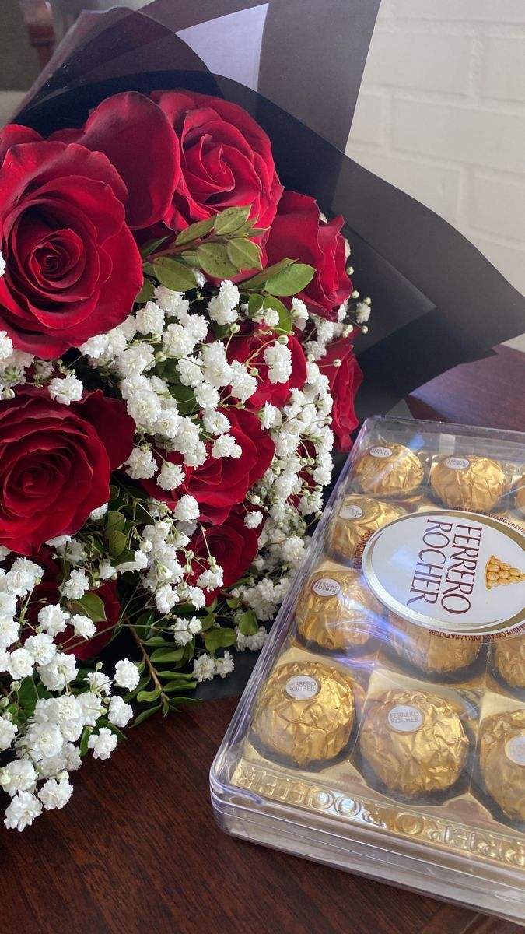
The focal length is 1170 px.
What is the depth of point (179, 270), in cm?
37.5
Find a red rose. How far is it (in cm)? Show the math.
Location: (218, 159)
Opposite edges: (183, 90), (258, 225)
Size in pixels = sqrt((258 - 183)^2 + (225 - 90)^2) = 154 px
Real size: about 5.3 cm
Distance from the camera = focal length * real size / size in pixels = 1170 * 5.3 / 154 = 40.3 cm
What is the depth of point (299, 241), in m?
0.443
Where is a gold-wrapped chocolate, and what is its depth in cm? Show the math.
Location: (306, 711)
Opposite edges: (279, 755), (333, 668)
Size in pixels = sqrt((333 - 279)^2 + (755 - 668)^2) = 102 px
Real size: about 3.3 cm
Distance from the camera = focal length * real size / size in pixels = 1170 * 3.3 / 102 = 37.9 cm
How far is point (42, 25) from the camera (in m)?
0.397
